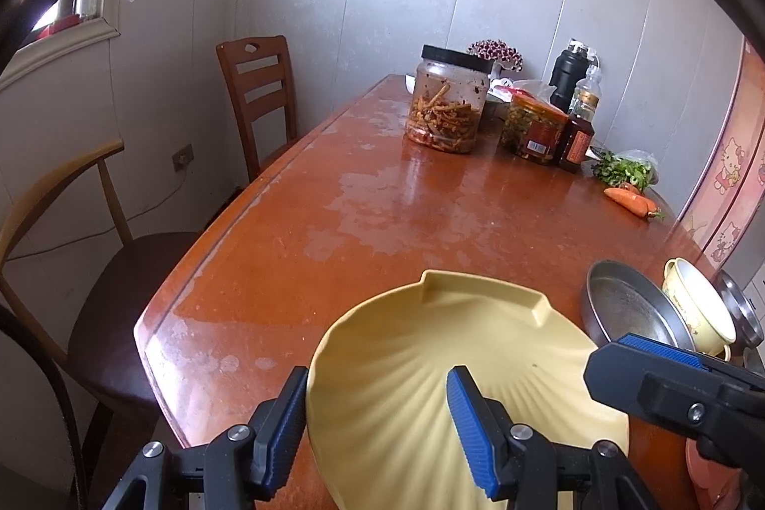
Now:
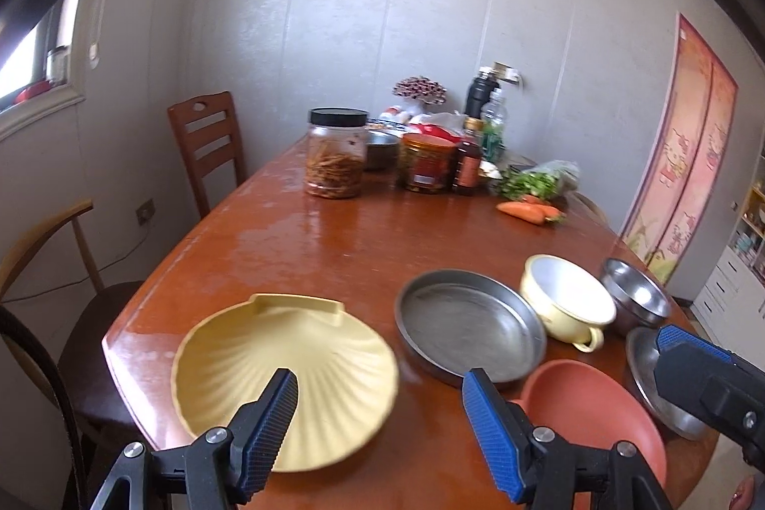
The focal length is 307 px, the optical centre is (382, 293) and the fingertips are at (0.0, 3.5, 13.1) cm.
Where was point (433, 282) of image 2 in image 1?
[598, 274]
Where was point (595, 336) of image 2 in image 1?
[727, 353]
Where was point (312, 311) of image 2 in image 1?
[502, 303]
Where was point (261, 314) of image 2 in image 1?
[430, 303]
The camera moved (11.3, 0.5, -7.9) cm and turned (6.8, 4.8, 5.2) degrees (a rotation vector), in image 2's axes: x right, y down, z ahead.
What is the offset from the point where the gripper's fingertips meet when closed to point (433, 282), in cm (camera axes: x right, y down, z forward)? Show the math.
Match in image 1: (598, 274)
Lens distortion: too large to triangulate
Depth ≈ 31.0 cm
Right of the camera = (x - centre x) × depth / focal length = (433 - 382) × 31.0 / 307 = 5.1 cm
Down from the camera = (y - centre y) × depth / focal length = (282 - 293) × 31.0 / 307 = -1.1 cm
Offset = (right, down, depth) - fingertips = (5.1, -1.1, 31.0) - (0.0, 3.5, 13.1) = (5.1, -4.6, 17.9) cm
Would the fingertips close on that exact spot? no
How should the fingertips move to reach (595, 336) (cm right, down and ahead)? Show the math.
Match in image 1: (727, 353)
Lens distortion: too large to triangulate
Depth ≈ 23.8 cm
Right of the camera ≈ 20.1 cm
Down from the camera ≈ 4.0 cm
Offset = (right, down, depth) - fingertips = (20.1, 4.0, 23.8) - (0.0, 3.5, 13.1) = (20.1, 0.5, 10.7) cm
Would the fingertips close on that exact spot? no
